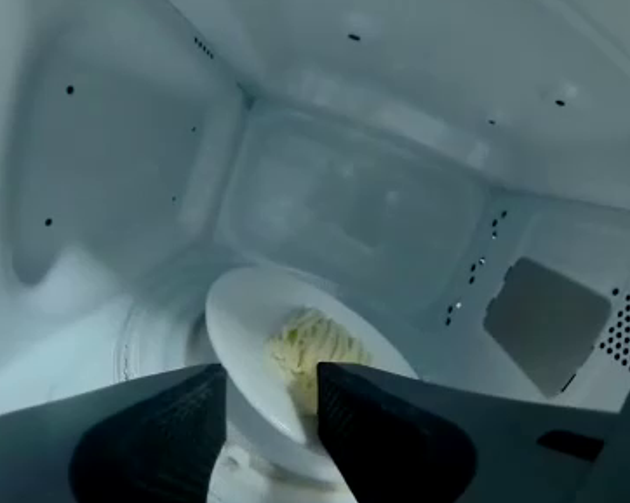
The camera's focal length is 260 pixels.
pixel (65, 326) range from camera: 9 centimeters
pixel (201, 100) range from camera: 17 centimeters
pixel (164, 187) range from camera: 17 centimeters
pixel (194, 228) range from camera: 23 centimeters
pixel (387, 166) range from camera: 25 centimeters
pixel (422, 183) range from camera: 25 centimeters
